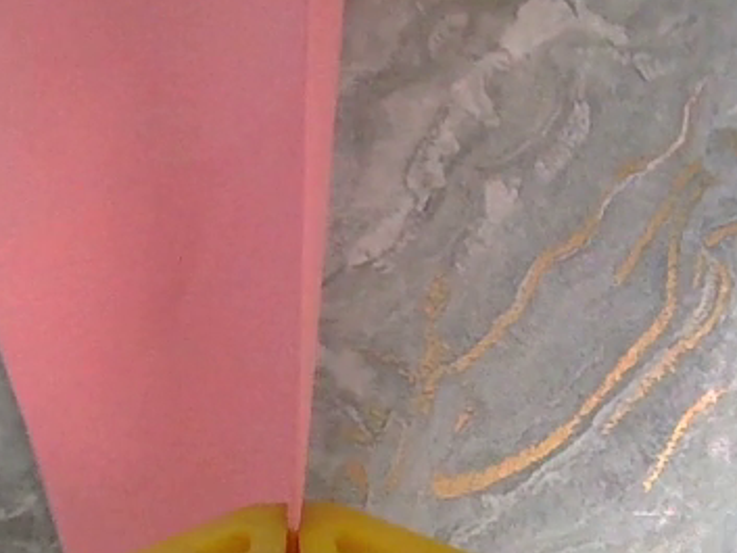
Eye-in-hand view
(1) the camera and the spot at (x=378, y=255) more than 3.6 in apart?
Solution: yes
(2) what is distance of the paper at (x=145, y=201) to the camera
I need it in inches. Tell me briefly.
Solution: The paper at (x=145, y=201) appears at a camera distance of 4.4 in.
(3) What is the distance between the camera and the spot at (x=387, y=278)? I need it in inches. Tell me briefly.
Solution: The depth of the spot at (x=387, y=278) is 4.6 in.
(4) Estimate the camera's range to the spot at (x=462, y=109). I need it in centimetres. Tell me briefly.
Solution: The spot at (x=462, y=109) appears at a camera distance of 12.2 cm.
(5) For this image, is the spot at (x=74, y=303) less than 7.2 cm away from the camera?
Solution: no
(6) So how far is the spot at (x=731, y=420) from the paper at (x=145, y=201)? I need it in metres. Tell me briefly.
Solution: A string stretched from the spot at (x=731, y=420) to the paper at (x=145, y=201) would measure 0.088 m.
